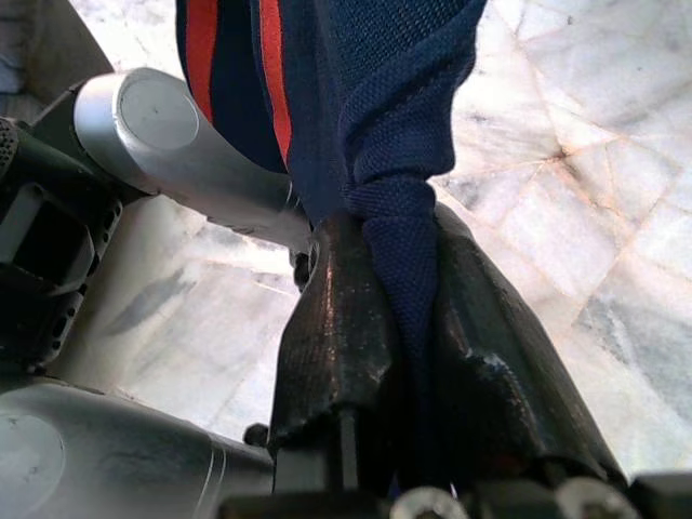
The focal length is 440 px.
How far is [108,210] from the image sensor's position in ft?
0.97

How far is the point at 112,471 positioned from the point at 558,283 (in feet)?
2.75

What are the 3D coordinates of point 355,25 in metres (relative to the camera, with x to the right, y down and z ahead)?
(0.002, -0.036, 0.068)

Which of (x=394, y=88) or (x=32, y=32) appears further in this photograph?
(x=32, y=32)

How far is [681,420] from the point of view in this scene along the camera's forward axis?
2.384ft

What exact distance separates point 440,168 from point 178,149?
0.26m

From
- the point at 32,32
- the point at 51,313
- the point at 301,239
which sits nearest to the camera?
the point at 51,313

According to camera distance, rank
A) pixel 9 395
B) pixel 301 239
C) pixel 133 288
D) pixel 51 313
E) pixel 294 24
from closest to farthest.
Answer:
pixel 294 24, pixel 9 395, pixel 51 313, pixel 301 239, pixel 133 288

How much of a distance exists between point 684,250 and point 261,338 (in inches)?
33.79

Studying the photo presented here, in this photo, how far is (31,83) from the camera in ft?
2.75

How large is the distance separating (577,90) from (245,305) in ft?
3.04

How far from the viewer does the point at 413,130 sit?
6.7cm

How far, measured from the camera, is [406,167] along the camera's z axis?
67mm

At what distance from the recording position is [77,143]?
11.22 inches

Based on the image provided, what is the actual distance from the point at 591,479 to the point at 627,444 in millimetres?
838

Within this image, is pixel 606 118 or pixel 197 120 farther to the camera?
pixel 606 118

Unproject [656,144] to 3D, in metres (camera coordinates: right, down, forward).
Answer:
(0.685, -0.243, 0.948)

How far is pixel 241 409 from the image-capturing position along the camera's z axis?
0.83m

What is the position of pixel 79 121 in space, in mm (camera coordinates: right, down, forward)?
(-174, -87, 283)

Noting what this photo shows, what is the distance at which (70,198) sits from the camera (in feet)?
0.88

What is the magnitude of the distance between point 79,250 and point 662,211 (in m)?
1.03

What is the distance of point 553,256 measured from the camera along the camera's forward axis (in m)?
0.88

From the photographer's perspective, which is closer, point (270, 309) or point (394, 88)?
point (394, 88)
